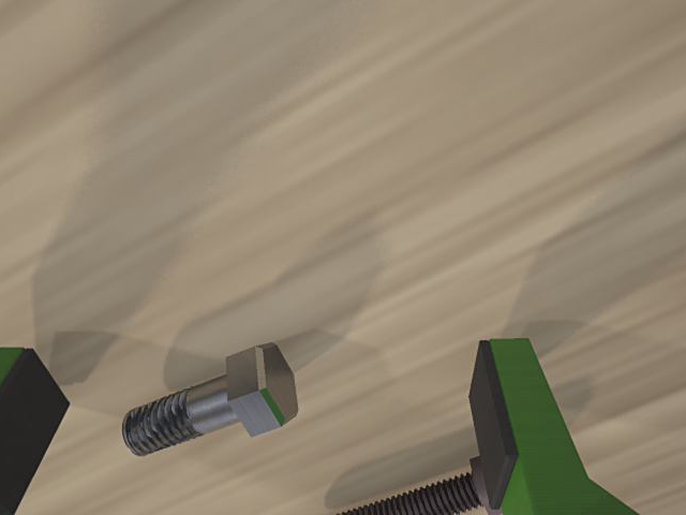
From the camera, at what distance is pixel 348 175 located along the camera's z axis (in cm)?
9.1

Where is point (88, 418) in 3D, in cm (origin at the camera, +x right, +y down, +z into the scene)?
(-5.6, 3.5, 11.4)

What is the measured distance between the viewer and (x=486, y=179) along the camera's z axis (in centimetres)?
9.0

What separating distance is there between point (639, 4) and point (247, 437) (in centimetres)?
11.2

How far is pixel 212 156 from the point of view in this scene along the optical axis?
0.295ft

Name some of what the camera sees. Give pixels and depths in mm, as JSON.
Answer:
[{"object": "bolt", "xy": [436, 497], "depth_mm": 111}]

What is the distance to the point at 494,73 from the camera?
0.08 m

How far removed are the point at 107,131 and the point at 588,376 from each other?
0.11 meters

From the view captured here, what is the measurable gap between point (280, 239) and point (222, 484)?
0.211 feet

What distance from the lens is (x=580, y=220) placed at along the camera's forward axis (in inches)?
3.65

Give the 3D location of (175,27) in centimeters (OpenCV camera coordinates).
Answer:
(-2.7, -3.7, 8.2)

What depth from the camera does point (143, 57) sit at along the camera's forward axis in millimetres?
84

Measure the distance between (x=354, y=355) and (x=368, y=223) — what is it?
0.03 m

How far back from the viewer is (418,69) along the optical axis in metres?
0.08

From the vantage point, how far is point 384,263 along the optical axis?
9.7 centimetres
